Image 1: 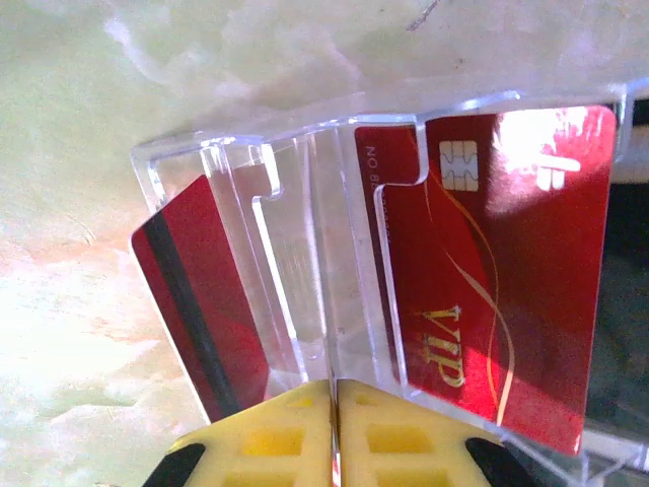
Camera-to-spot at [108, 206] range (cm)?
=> 12.5
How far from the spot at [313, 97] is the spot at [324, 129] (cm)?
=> 1.2
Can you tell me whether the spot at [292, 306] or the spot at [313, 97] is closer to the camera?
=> spot at [313, 97]
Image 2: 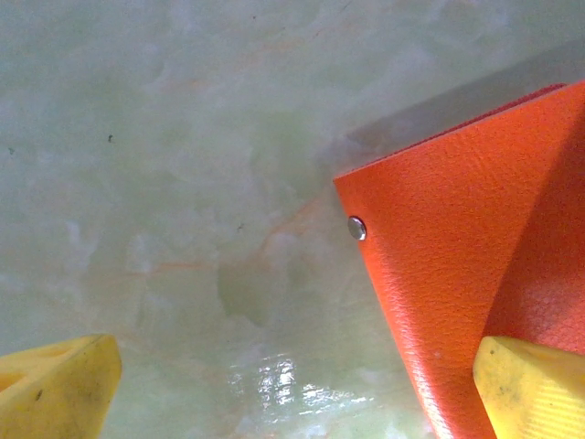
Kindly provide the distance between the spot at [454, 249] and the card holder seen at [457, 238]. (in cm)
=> 0.3
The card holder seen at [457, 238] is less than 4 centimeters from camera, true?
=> nope
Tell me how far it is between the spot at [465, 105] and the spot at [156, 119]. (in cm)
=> 8.5
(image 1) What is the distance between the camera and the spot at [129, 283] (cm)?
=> 13.5
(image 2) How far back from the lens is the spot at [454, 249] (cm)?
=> 8.6
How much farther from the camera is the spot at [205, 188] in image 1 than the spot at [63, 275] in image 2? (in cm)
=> 3.1
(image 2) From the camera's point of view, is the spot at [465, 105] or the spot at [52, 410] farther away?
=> spot at [465, 105]
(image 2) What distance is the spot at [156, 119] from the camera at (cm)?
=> 9.9
